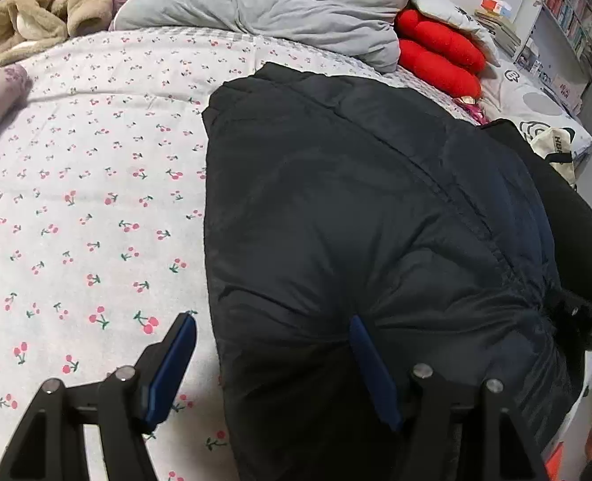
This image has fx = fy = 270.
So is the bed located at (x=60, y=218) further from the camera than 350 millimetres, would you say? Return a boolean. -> False
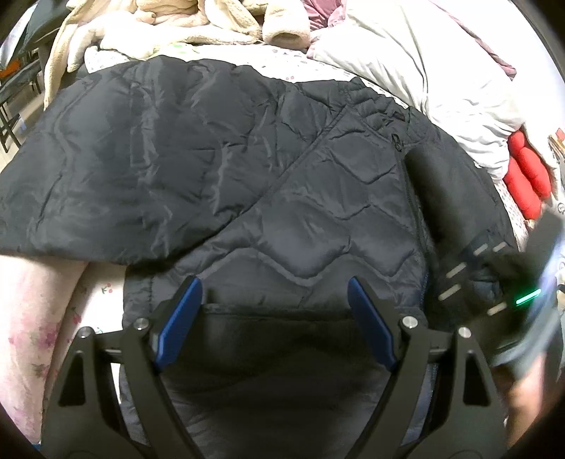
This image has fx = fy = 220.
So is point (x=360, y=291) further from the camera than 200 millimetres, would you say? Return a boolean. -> False
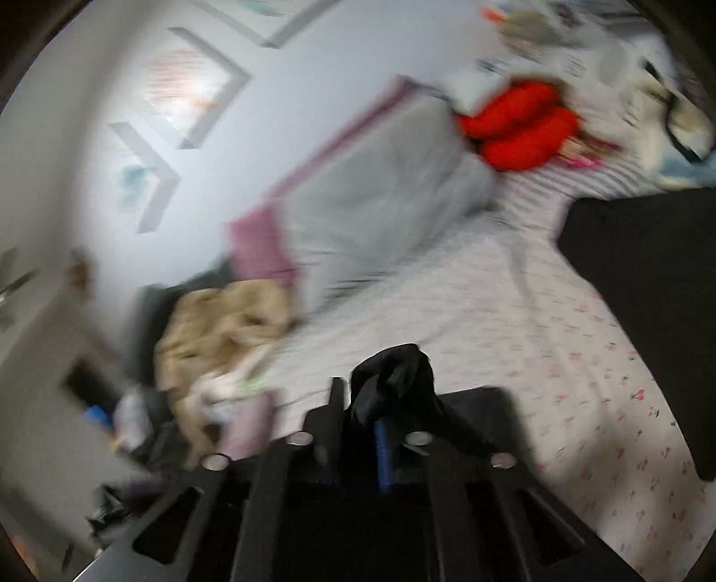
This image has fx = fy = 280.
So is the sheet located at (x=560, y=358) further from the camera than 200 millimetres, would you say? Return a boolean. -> True
